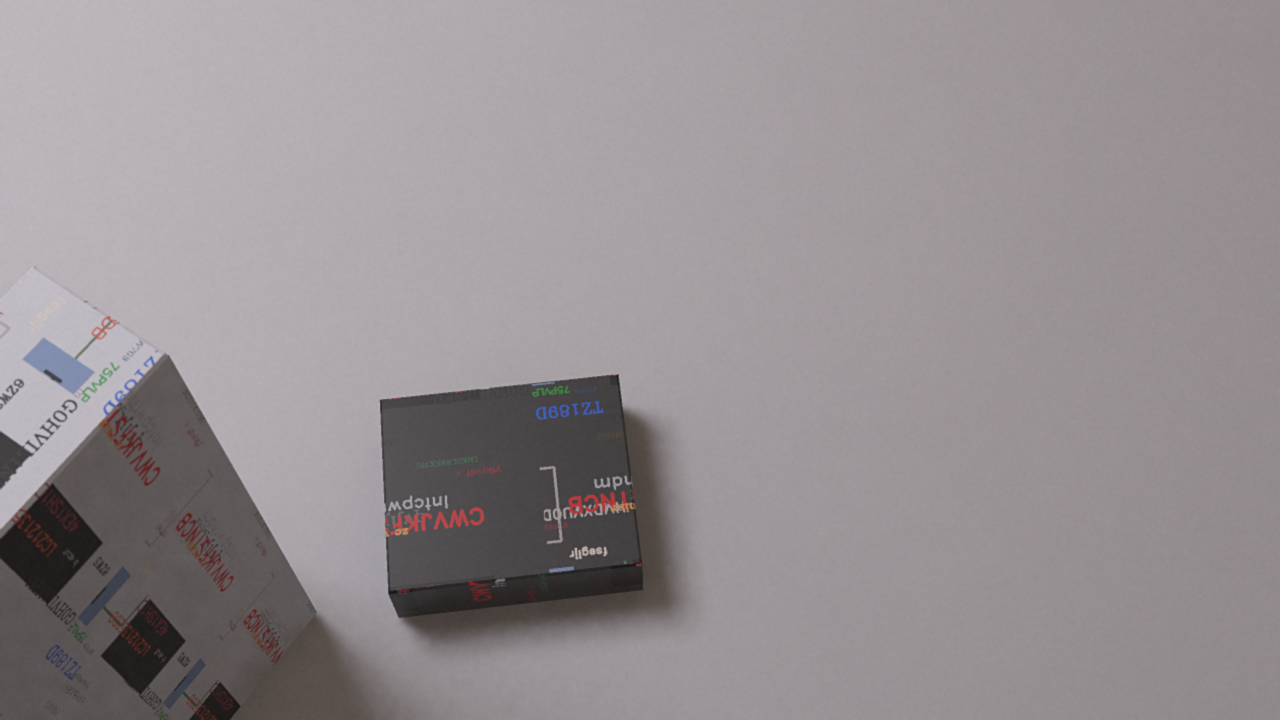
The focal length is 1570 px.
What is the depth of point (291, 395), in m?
0.527
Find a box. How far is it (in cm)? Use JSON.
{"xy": [508, 496], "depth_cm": 48.4}
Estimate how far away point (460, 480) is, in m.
0.487
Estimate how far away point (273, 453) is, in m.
0.517
